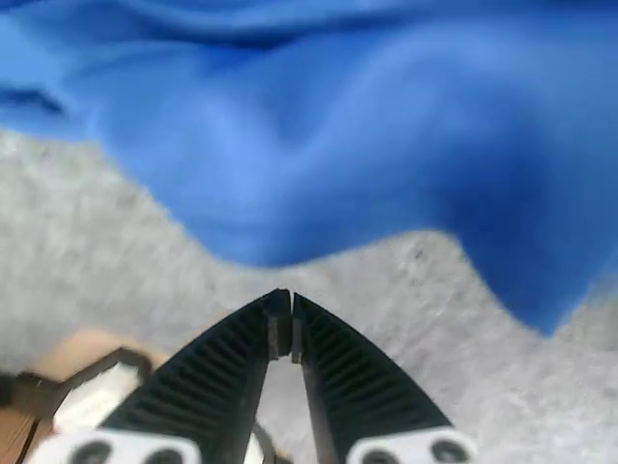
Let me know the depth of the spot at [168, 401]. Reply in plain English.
86 millimeters from the camera.
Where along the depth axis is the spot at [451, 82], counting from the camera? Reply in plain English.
Maybe 115 millimeters.
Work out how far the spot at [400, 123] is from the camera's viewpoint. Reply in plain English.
I'd estimate 123 millimeters.
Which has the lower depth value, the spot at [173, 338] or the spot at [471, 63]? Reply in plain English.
It looks like the spot at [471, 63] is nearer.
